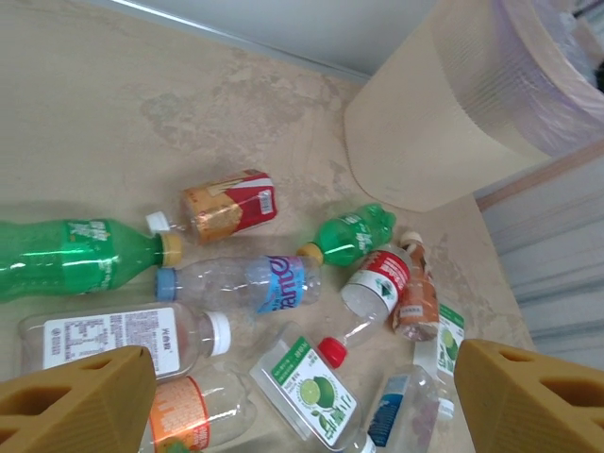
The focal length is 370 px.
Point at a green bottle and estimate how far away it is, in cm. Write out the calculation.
Pixel: (58, 257)
Edge pixels: (88, 220), (91, 291)
Size in the image = √((91 − 88)² + (291 − 220)²) = 71 px
True size ≈ 5.6 cm
Distance = focal length × true size / size in the image = 370 × 5.6 / 71 = 29.2 cm
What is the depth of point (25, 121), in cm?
34.9
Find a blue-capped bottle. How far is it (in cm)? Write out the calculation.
Pixel: (260, 283)
Edge pixels: (157, 284), (320, 284)
Size in the image = 320 − 157 = 163 px
True size ≈ 15.8 cm
Distance = focal length × true size / size in the image = 370 × 15.8 / 163 = 35.9 cm
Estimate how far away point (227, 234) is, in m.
0.384
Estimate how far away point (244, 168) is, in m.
0.473
